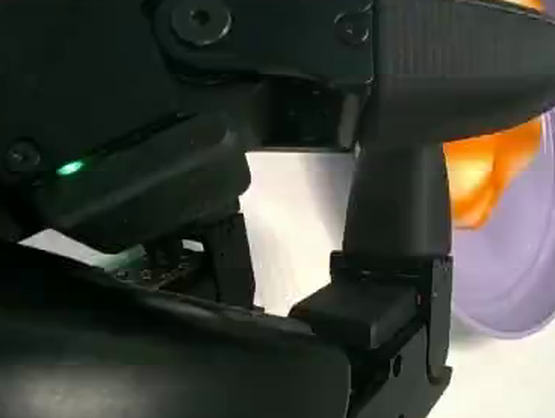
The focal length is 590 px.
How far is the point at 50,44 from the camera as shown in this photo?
71 mm

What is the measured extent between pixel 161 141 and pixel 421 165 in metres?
0.07

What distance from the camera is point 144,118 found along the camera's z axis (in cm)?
7.1

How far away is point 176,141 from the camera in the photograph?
71mm

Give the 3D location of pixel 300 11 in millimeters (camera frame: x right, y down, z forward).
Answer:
(3, -25, 75)

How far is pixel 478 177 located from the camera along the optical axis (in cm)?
24.2

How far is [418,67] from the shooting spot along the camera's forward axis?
0.248ft

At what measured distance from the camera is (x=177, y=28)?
0.07m

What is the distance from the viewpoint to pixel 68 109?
71 millimetres

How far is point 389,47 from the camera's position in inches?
2.94

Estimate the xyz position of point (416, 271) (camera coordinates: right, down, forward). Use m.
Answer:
(0.029, 0.013, 0.121)

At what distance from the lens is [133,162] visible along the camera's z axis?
7.1cm

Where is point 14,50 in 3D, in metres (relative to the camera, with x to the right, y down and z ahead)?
(-0.029, -0.018, 0.071)
